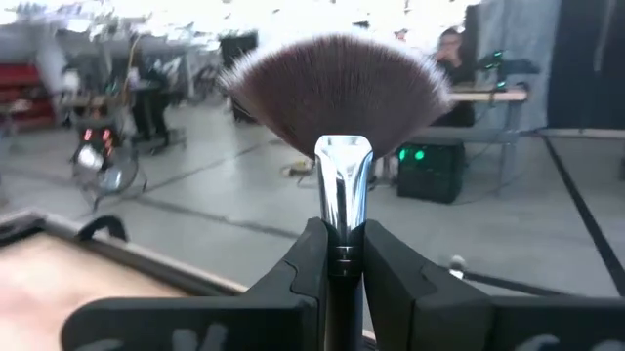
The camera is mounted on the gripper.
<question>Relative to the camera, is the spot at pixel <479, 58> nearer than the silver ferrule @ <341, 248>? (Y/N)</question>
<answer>N</answer>
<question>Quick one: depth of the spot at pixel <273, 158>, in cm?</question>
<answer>The spot at pixel <273, 158> sits about 402.1 cm away.</answer>
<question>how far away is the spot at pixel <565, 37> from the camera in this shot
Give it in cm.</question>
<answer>Around 354.3 cm.</answer>
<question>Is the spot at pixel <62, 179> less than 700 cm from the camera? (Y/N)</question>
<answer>Y</answer>
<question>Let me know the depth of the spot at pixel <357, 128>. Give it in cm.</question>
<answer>Estimated at 10.7 cm.</answer>
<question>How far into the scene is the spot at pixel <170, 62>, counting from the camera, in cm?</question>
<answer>Roughly 478.4 cm from the viewpoint.</answer>
